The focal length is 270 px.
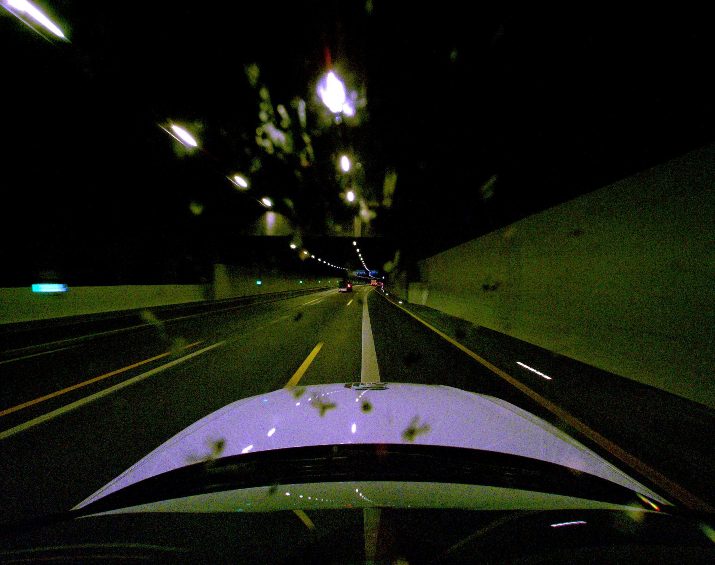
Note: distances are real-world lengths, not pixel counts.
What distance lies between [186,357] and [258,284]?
26332mm

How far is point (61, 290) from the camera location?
37.0 feet

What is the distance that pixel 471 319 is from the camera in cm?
978

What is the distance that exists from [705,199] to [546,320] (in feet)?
10.9

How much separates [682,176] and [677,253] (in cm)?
95

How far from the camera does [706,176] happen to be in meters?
3.10

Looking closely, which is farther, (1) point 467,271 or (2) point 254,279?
(2) point 254,279

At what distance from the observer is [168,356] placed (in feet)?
18.5

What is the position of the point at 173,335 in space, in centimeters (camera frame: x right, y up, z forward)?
(-556, -160, 789)

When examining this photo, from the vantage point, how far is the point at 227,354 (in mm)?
5746

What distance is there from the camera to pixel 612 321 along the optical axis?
4.40m

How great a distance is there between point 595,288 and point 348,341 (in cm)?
515

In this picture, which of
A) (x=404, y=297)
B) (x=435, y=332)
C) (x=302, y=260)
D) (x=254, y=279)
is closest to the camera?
(x=435, y=332)

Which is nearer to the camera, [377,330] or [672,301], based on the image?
[672,301]

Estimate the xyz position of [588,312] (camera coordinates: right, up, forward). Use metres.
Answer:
(4.13, -0.56, 4.89)

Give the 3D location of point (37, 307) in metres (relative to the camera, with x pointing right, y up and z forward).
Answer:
(-12.56, -1.01, 10.34)

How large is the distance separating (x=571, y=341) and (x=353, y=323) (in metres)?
6.52

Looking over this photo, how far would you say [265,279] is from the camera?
32.6m

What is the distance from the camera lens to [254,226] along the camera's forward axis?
2129 centimetres

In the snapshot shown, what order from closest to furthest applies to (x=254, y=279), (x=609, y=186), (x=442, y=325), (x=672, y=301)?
(x=672, y=301) → (x=609, y=186) → (x=442, y=325) → (x=254, y=279)

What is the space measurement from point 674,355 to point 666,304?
0.67 metres

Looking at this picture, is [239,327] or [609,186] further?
[239,327]

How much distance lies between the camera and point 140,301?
15027mm
